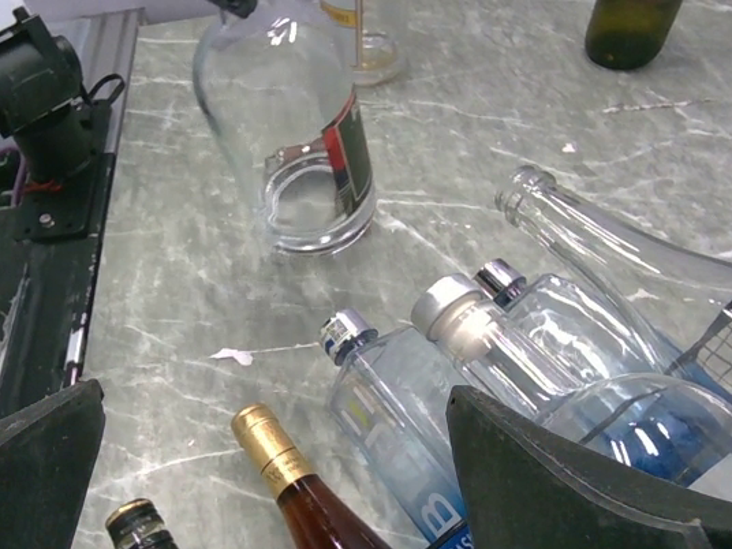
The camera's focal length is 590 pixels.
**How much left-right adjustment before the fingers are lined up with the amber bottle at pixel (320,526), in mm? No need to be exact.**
right 20

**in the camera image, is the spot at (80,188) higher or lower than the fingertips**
higher

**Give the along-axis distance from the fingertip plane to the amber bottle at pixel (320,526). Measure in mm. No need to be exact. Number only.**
45

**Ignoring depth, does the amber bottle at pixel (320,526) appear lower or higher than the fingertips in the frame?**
lower

